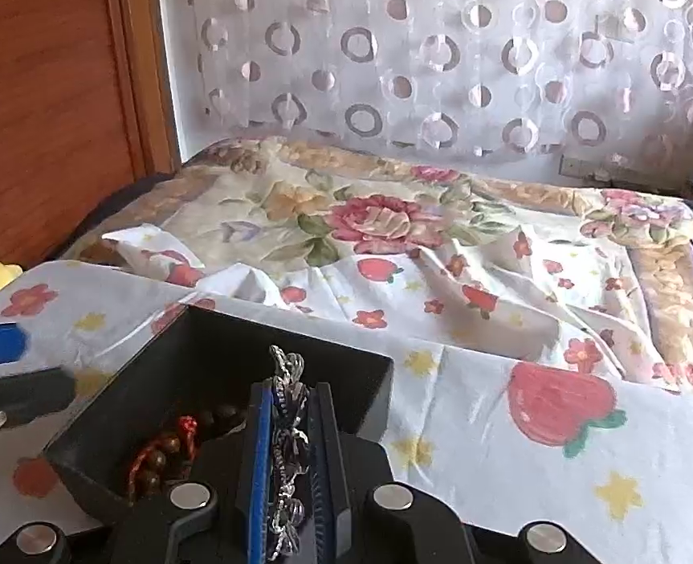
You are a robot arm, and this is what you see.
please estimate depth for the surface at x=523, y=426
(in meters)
0.277 m, roughly.
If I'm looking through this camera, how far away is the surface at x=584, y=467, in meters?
About 0.248 m from the camera.
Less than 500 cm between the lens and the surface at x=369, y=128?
Yes
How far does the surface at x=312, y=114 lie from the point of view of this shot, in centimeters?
Depth: 203.9 cm.
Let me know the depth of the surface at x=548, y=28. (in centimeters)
Depth: 159.0 cm.
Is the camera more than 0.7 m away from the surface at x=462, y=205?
Yes
